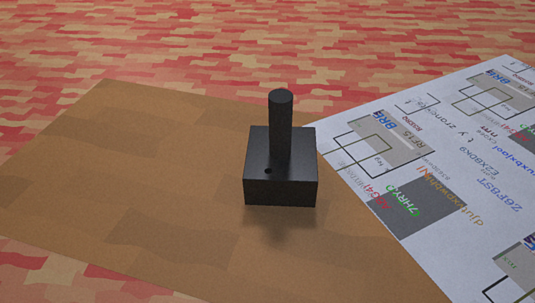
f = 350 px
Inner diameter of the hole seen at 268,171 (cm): 0.6
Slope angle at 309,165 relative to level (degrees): 0
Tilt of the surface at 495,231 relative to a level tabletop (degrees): 0
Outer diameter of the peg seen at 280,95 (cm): 1.7
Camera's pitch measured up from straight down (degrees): 46
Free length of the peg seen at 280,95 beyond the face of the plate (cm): 5.3
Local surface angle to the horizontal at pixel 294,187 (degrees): 90
